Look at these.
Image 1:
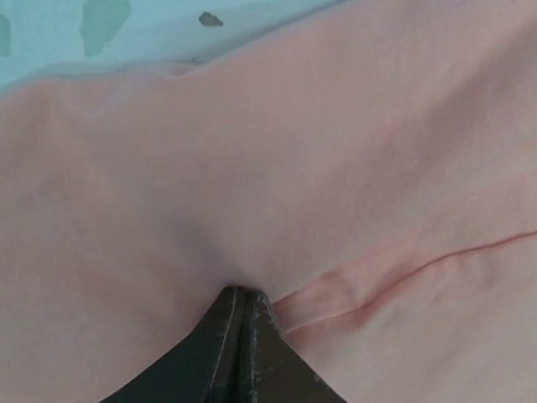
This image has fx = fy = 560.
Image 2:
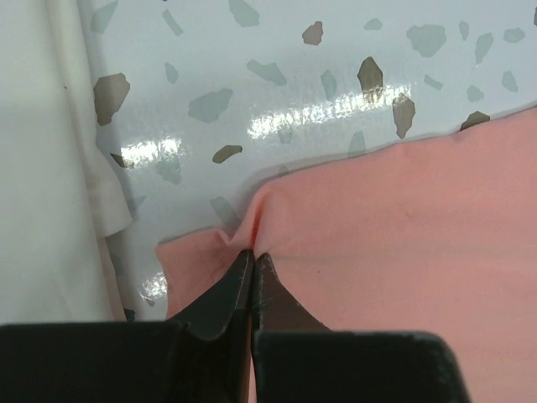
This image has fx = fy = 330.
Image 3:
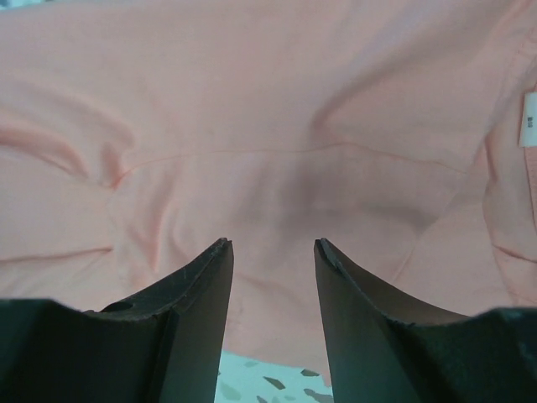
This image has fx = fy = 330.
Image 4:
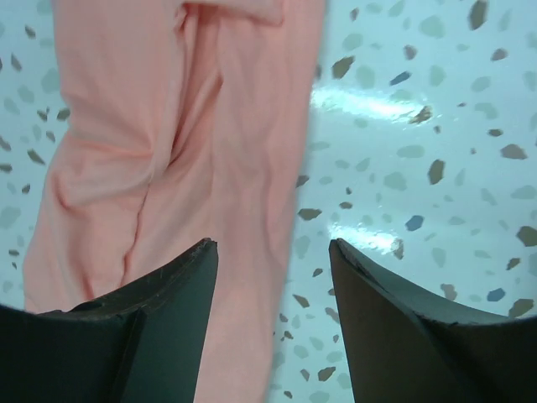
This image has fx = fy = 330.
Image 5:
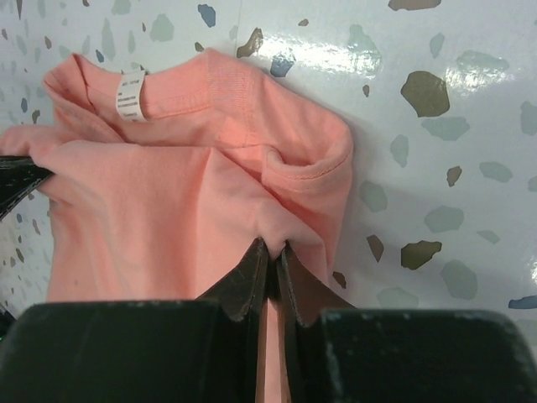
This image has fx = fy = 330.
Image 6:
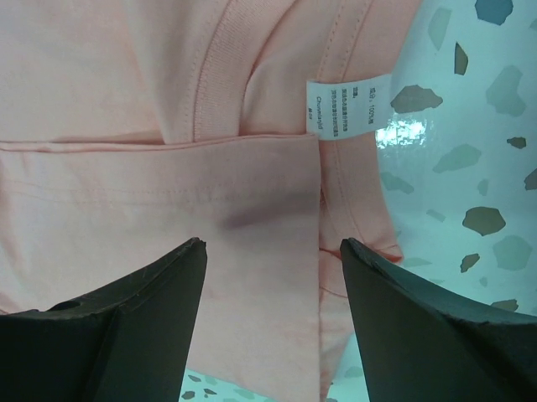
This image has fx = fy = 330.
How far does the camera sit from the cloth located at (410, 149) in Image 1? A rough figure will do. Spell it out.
fourteen centimetres
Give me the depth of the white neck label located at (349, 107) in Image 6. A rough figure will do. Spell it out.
fourteen centimetres
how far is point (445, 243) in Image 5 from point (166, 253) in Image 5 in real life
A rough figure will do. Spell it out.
fourteen centimetres
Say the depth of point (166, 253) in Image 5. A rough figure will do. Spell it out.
nineteen centimetres
